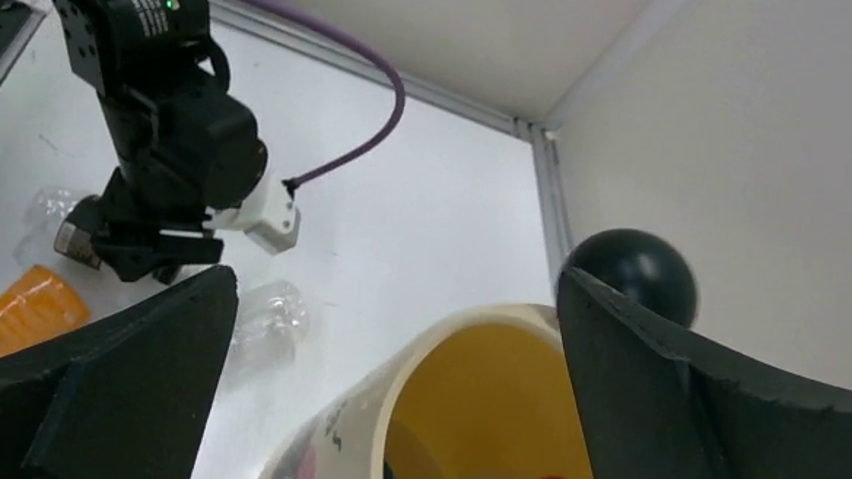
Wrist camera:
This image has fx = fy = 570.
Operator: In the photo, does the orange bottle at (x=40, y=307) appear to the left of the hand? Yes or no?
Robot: yes
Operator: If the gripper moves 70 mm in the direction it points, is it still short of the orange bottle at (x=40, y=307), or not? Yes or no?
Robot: yes
